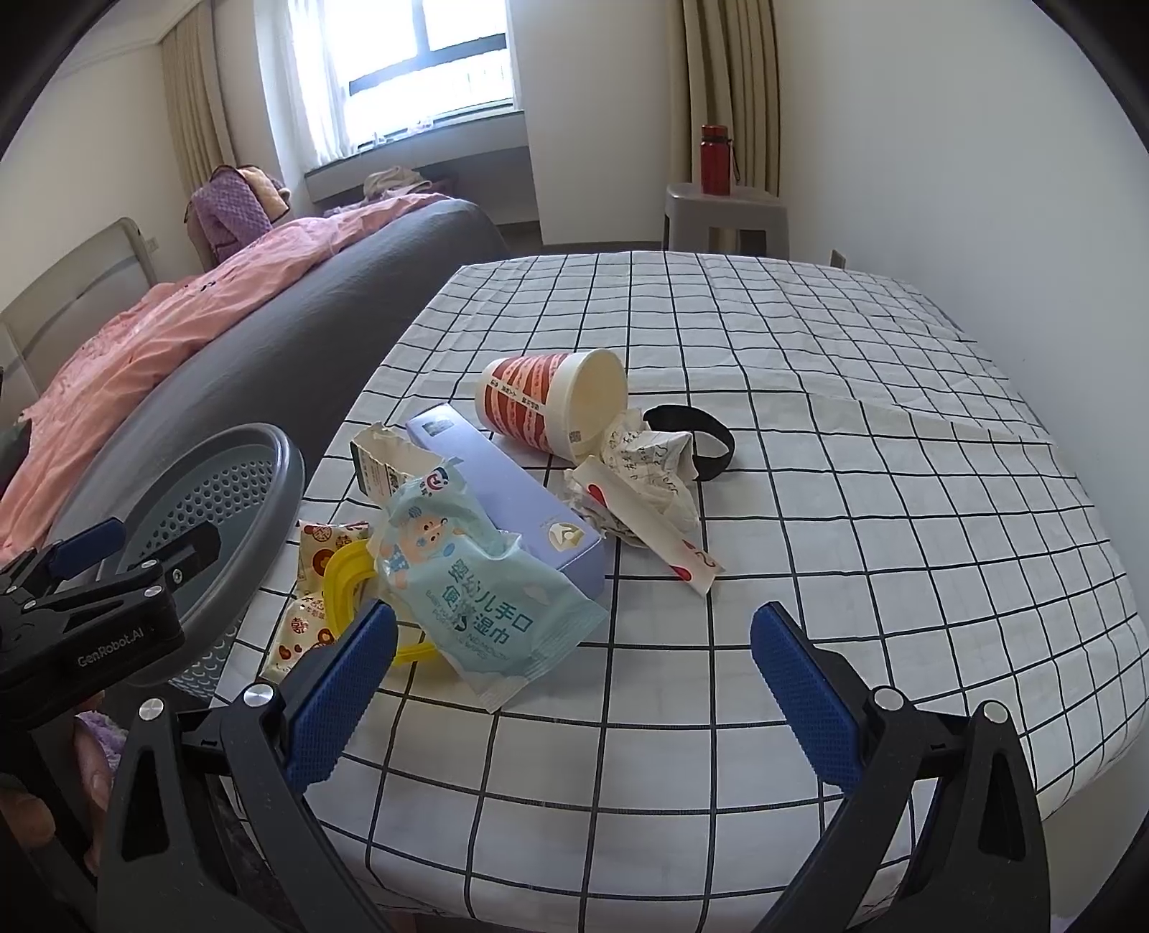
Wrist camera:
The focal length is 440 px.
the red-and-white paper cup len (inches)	3.7
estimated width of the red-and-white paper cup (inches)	2.3
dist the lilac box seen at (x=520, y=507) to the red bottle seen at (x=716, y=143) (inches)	40.7
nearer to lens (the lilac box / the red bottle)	lilac box
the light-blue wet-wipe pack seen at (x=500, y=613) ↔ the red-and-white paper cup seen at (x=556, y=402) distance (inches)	4.8
